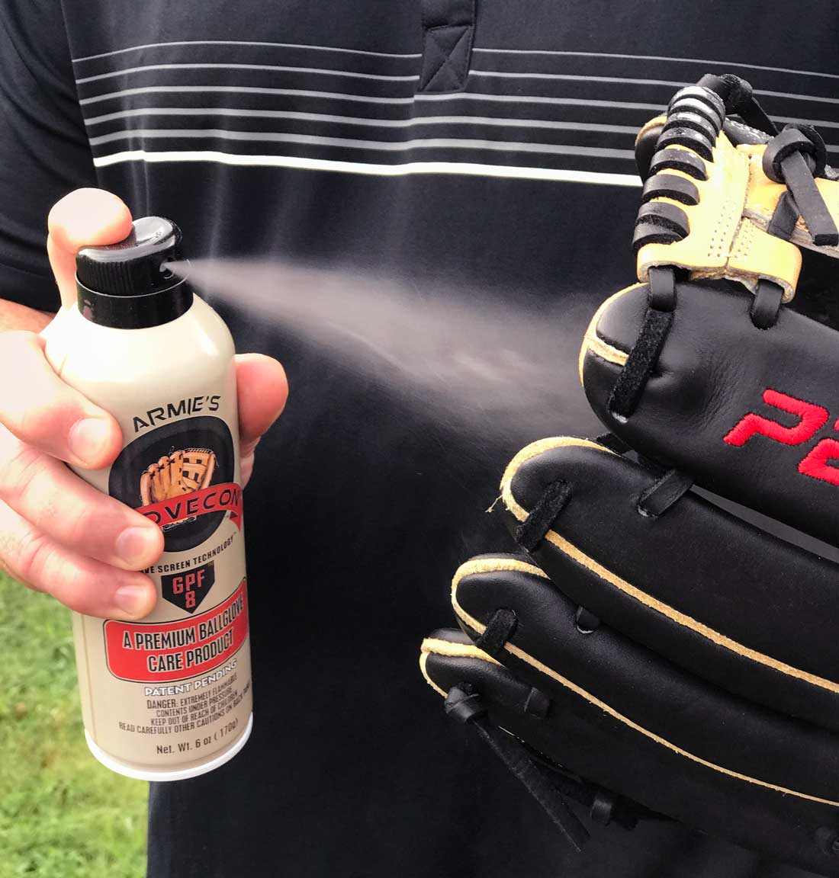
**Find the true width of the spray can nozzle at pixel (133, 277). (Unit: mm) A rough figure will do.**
About 37 mm across.

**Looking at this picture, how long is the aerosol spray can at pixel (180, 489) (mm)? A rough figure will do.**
around 179 mm

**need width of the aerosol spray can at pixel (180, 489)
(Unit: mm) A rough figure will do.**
Around 49 mm, I'd say.

